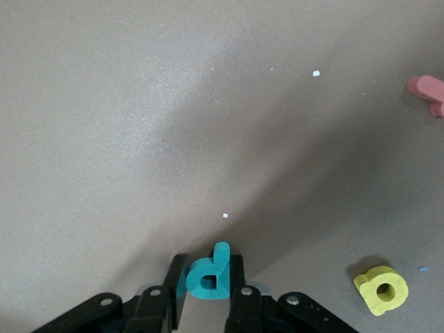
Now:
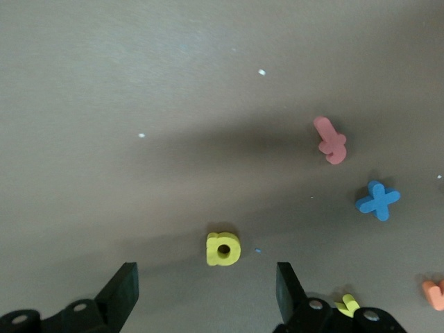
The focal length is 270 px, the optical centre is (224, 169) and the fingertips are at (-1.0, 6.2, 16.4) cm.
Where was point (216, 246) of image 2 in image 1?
[373, 290]
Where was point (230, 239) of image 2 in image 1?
[386, 275]
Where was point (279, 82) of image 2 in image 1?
[342, 72]
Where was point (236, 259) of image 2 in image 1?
[407, 294]
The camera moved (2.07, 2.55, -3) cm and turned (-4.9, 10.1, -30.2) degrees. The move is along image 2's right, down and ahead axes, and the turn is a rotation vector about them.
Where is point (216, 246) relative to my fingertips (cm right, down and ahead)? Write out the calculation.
Match in image 1: (373, 290)
Lens distortion: small
With the camera's turn undone = (373, 290) rotated by (4.9, -10.1, 30.2) degrees = (248, 299)
Disparity in y = 299 - 246 = 53 px
Pixels from centre = 299 - 169 = 130 px
Depth = (focal length · move down - pixels from centre · move ahead) / disparity = (270 · 2.55 - 130 · (-3)) / 53 = (688.5 - (-390)) / 53 = 1078.5 / 53 = 20.3 cm
Right of the camera = (x - centre x) · depth / focal length = (216 - 224) · 20.3 / 270 = -0.6 cm
Down from the camera = (y - centre y) · depth / focal length = (246 - 169) · 20.3 / 270 = 5.8 cm
From the fingertips = (right, down, depth) - fingertips = (-0.6, 5.8, 20.3) - (-1.0, 6.2, 16.4) = (0.4, -0.4, 3.9) cm
Would closing now pinch that exact spot? no
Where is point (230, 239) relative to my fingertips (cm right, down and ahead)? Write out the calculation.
Match in image 1: (386, 275)
Lens distortion: small
With the camera's turn undone = (386, 275) rotated by (4.9, -10.1, 30.2) degrees = (264, 293)
Disparity in y = 293 - 239 = 54 px
Pixels from centre = 293 - 169 = 124 px
Depth = (focal length · move down - pixels from centre · move ahead) / disparity = (270 · 2.55 - 124 · (-3)) / 54 = (688.5 - (-372)) / 54 = 1060.5 / 54 = 19.6 cm
Right of the camera = (x - centre x) · depth / focal length = (230 - 224) · 19.6 / 270 = 0.4 cm
Down from the camera = (y - centre y) · depth / focal length = (239 - 169) · 19.6 / 270 = 5.1 cm
From the fingertips = (right, down, depth) - fingertips = (0.4, 5.1, 19.6) - (-1.0, 6.2, 16.4) = (1.4, -1.1, 3.2) cm
Would closing now pinch that exact spot? no
